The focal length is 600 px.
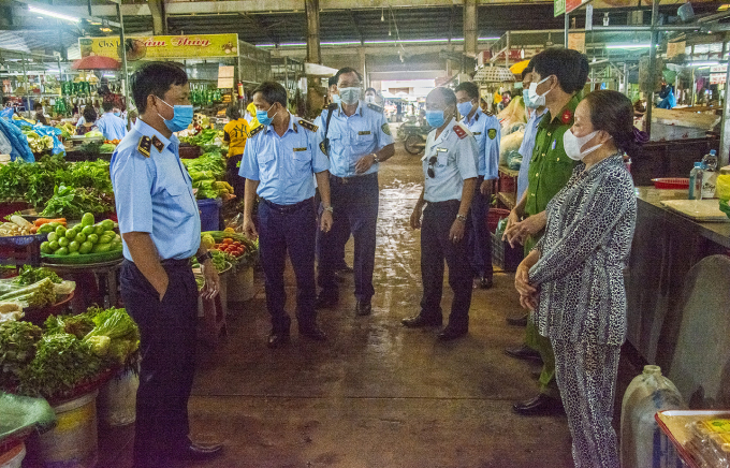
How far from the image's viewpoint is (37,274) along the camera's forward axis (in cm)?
359

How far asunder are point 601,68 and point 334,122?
10.7 meters

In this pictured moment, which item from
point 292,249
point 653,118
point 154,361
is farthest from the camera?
point 653,118

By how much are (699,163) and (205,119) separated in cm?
1091

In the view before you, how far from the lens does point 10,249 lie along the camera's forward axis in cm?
397

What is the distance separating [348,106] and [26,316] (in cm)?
302

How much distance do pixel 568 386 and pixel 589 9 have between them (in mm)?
3903

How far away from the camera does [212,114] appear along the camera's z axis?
49.3 ft

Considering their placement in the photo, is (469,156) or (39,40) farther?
(39,40)

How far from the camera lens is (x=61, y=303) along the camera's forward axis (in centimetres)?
346

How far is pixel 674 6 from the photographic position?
16.4 metres

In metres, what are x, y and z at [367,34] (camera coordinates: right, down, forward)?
(0.11, -8.31, 24.89)

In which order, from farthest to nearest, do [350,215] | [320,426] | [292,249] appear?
1. [350,215]
2. [292,249]
3. [320,426]

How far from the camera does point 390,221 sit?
941 centimetres

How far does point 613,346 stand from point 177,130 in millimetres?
2123

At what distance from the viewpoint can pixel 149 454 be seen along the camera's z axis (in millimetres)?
2828

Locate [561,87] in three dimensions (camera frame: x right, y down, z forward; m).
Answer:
(1.09, -0.81, 3.31)

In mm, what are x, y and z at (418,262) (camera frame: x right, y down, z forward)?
(626, 335, 7031)

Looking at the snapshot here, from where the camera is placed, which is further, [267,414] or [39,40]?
[39,40]

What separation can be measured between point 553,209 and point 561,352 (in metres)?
0.62

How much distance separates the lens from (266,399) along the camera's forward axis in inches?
148

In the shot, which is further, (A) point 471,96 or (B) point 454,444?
(A) point 471,96

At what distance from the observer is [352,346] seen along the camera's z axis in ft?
15.0
